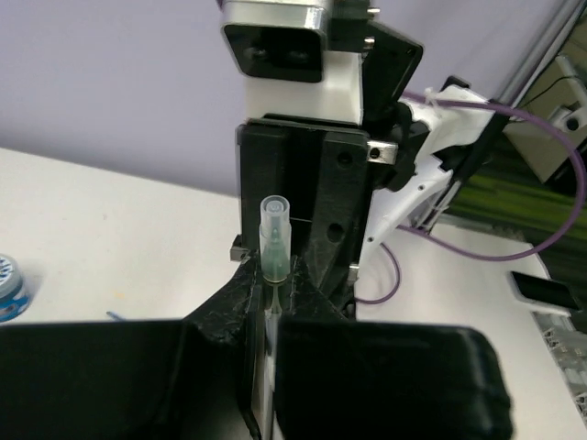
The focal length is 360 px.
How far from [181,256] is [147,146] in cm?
26.6

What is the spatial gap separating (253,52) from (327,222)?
0.080m

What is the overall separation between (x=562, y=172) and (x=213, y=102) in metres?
3.229

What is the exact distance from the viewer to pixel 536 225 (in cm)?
250.8

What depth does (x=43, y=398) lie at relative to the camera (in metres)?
0.029

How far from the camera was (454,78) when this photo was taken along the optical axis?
18.40 inches

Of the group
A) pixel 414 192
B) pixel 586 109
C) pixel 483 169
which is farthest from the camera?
pixel 483 169

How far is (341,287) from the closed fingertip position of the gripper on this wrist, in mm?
69

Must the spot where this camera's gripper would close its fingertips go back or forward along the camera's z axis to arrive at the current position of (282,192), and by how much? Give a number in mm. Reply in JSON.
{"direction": "forward", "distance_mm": 24}

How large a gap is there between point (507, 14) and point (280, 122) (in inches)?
22.45

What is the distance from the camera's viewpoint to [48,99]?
678 millimetres

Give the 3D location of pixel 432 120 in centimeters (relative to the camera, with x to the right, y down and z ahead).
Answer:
(13.5, -10.0, 35.0)

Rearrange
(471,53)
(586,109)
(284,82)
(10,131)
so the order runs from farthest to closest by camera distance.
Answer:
(10,131)
(586,109)
(471,53)
(284,82)

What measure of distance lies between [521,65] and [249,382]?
2.324 feet

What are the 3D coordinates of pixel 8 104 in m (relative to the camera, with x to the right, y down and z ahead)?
(-0.551, -0.229, 0.689)

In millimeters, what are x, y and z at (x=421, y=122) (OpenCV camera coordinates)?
(119, -94, 333)

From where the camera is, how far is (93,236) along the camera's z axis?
23.94 inches

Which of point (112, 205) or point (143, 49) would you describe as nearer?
point (143, 49)

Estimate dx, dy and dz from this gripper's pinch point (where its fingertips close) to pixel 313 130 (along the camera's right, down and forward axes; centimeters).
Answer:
(1.5, -5.9, 1.5)

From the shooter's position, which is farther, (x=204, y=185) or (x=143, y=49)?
(x=204, y=185)

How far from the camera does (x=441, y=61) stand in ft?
1.960

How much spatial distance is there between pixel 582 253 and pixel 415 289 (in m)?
2.455

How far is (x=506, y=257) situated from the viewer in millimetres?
807

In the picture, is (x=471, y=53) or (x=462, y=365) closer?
(x=462, y=365)

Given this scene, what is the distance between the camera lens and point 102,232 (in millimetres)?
620

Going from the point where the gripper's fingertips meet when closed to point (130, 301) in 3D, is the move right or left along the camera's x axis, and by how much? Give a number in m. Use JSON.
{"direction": "left", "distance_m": 0.240}

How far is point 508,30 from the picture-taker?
0.559m
